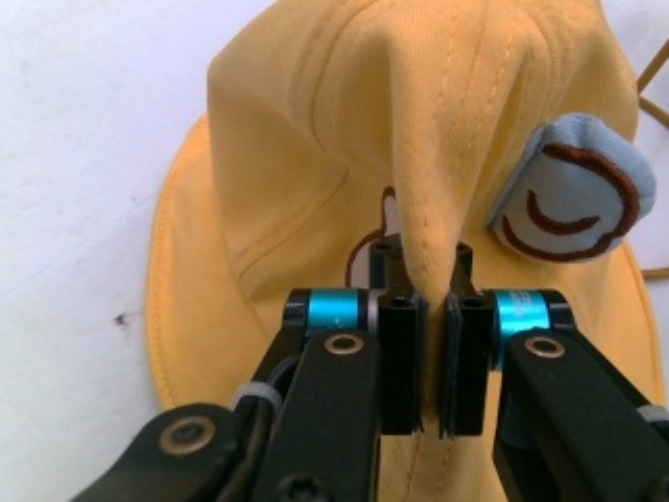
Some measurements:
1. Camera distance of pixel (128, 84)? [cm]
It's 24.9 cm away.
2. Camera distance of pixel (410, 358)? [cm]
It's 8.2 cm away.
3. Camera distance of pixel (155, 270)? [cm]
It's 18.9 cm away.
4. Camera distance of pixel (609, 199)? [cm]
It's 12.9 cm away.
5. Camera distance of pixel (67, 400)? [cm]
It's 16.3 cm away.
